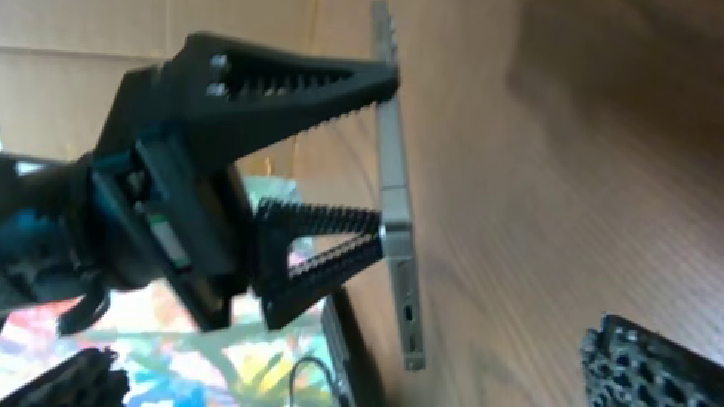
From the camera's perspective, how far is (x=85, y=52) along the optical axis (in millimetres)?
669

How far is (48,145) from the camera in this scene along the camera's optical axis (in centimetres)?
73.6

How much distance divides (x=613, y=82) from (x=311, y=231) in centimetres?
15.2

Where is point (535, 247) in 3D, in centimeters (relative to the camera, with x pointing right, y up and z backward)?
(9.2, -2.4, -26.2)

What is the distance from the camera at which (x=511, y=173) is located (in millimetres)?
281

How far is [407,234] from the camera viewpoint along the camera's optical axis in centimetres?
12.5

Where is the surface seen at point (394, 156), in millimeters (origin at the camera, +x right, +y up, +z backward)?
(10, 14, -144)

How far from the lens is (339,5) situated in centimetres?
60.1

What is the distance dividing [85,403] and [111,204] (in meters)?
0.081

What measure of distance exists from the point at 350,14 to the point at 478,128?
1.042ft

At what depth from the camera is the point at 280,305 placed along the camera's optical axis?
8.11 inches

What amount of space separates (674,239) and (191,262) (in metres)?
0.181

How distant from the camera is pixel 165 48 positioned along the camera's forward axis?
0.701m

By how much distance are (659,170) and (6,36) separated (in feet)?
2.554

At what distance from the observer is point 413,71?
0.402m

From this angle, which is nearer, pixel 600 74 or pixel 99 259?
pixel 99 259

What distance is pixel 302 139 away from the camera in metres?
0.800

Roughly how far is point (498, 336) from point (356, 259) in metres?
0.127

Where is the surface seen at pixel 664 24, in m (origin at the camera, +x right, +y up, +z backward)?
(0.119, 0.071, -0.193)

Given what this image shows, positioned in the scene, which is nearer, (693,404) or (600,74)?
(693,404)

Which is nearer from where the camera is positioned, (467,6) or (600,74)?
(600,74)

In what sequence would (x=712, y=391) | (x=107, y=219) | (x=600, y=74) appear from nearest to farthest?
(x=712, y=391) → (x=107, y=219) → (x=600, y=74)

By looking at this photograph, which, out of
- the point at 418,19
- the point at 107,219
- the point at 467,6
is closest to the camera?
the point at 107,219
